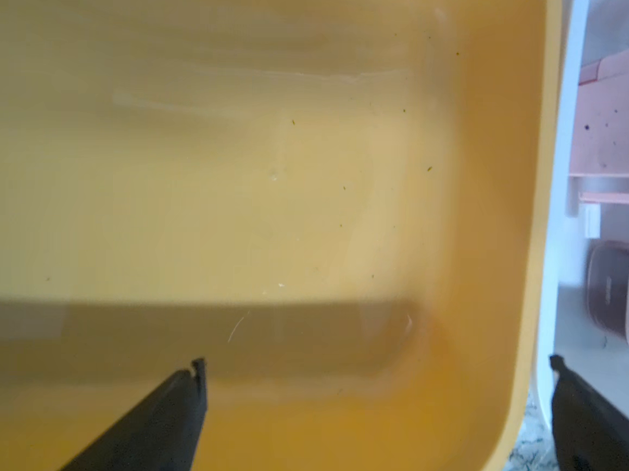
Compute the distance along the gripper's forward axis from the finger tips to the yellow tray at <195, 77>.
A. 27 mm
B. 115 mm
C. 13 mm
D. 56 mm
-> B
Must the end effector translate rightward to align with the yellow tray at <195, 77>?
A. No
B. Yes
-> A
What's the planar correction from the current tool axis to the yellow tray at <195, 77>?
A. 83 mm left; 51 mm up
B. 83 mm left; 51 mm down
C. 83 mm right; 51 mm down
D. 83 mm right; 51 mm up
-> A
